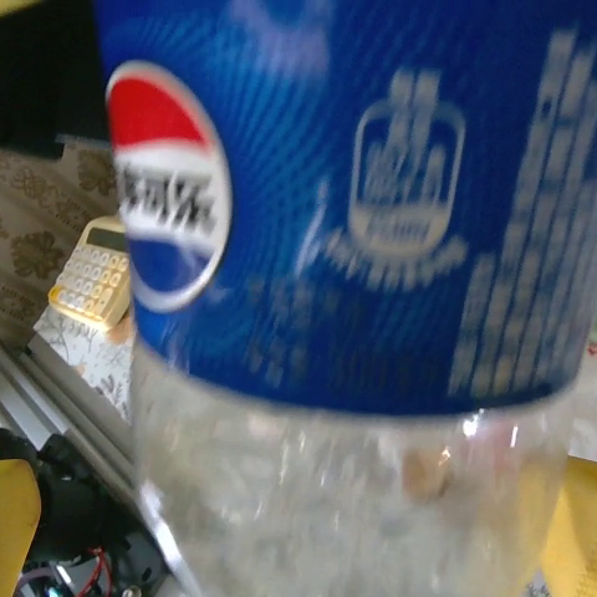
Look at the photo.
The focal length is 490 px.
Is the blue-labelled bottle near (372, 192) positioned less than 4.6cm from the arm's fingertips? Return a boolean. False
